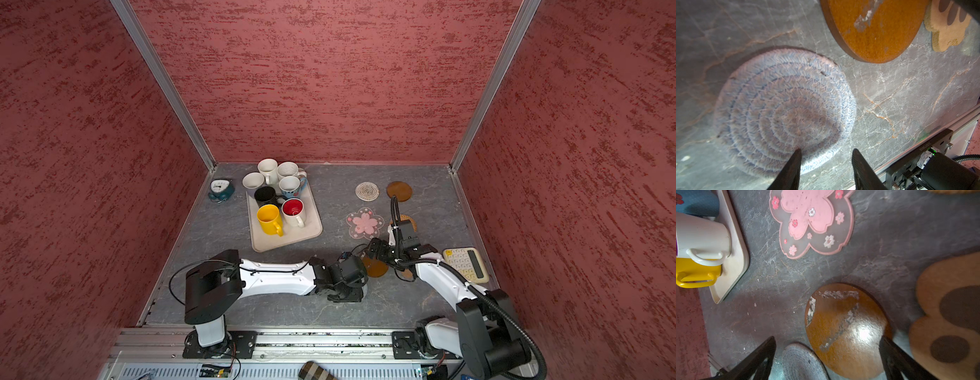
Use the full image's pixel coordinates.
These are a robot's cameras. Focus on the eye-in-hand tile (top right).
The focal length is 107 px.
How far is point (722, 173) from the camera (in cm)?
8.0
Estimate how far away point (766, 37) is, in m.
0.068
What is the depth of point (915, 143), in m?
0.203
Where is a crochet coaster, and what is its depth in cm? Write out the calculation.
Pixel: (784, 111)
Opposite edges: (757, 55), (809, 171)
Apparent size = sqrt((809 - 757)^2 + (171 - 55)^2) = 127 px
True size: about 11.1 cm
Depth = focal length * true size / apparent size = 107 * 11.1 / 127 = 9.4 cm
